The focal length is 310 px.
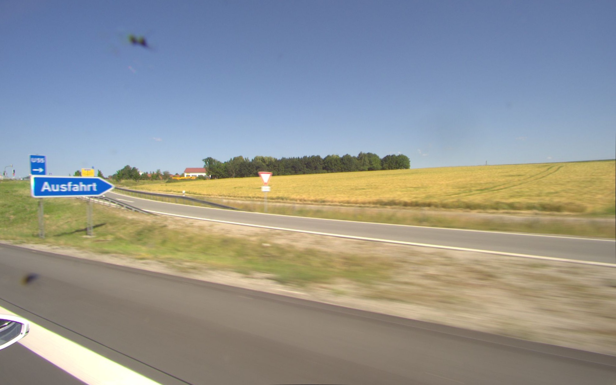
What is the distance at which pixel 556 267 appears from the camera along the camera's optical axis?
6166 mm

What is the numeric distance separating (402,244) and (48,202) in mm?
37302

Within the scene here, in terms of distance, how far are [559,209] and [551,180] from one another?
32.8 metres

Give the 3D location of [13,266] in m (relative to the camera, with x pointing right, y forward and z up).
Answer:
(-6.92, 7.39, -1.52)

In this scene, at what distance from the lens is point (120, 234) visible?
15.1 metres

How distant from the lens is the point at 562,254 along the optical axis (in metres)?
7.68

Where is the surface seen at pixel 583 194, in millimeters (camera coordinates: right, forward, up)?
(27494, 31542, 356)

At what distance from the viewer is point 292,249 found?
30.8ft

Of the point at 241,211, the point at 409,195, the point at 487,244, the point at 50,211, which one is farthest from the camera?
the point at 409,195

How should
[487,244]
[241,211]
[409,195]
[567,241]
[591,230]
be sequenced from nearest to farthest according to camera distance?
[487,244] → [567,241] → [591,230] → [241,211] → [409,195]

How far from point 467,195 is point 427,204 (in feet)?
25.4

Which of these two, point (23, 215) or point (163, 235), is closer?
point (163, 235)

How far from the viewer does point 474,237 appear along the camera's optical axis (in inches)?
415

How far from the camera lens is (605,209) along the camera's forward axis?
24172 mm

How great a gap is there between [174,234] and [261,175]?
11.6 metres

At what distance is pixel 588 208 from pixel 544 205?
2.69 metres

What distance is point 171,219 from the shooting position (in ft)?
54.2

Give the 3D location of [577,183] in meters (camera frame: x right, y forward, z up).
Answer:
(37.14, 43.51, 1.97)

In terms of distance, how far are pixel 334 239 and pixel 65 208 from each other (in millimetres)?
25862

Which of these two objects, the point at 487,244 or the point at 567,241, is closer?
the point at 487,244

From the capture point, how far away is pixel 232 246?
10.8 meters

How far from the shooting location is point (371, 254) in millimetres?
7965

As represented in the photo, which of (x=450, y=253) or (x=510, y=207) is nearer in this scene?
(x=450, y=253)
